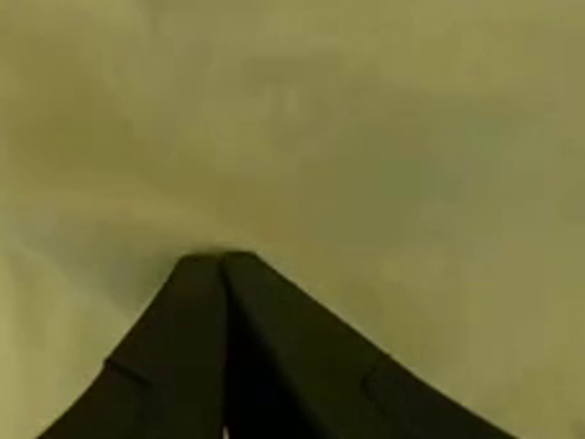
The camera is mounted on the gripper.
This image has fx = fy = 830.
What distance is the spot at 191,26 from the camera at? (Unit: inches) -> about 4.4 inches
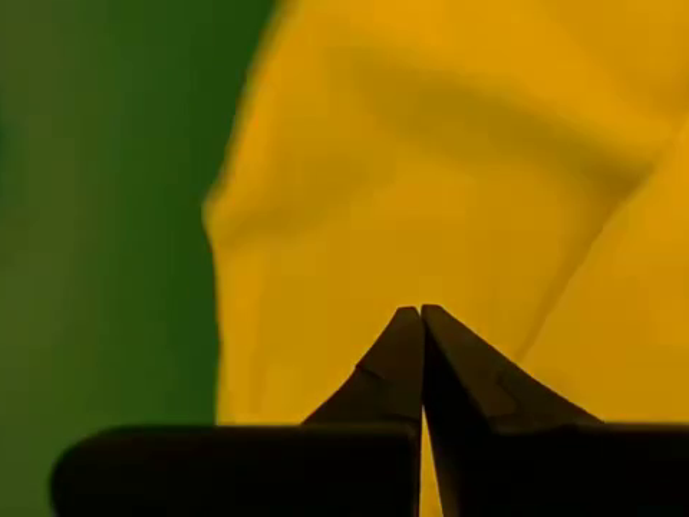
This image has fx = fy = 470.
What distance is the spot at 536,280 from the camera at? (Unit: inches) -> about 5.7 inches
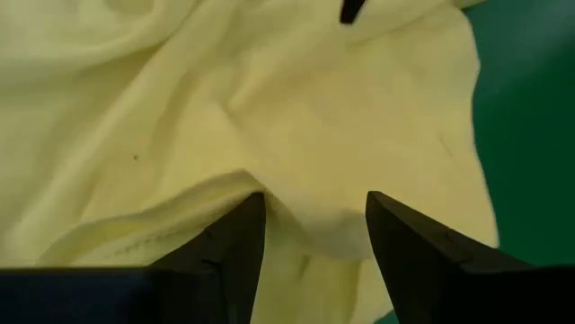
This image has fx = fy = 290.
What distance is the spot at 243,283 from the camera at? (Unit: inches) -> about 3.0 inches
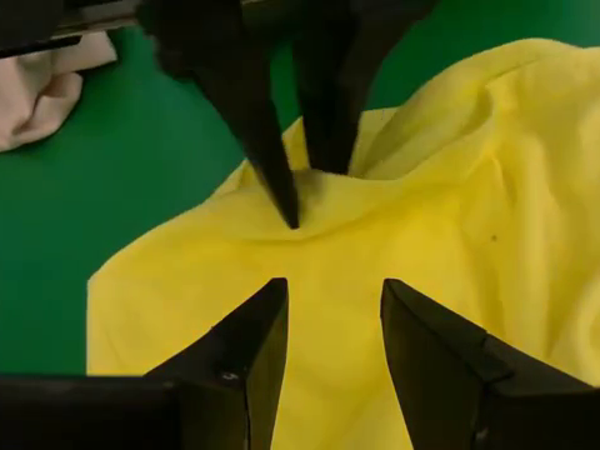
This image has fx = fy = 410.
What distance is the spot at 341,309 from the camera at? (Unit: inches) -> about 6.5 inches
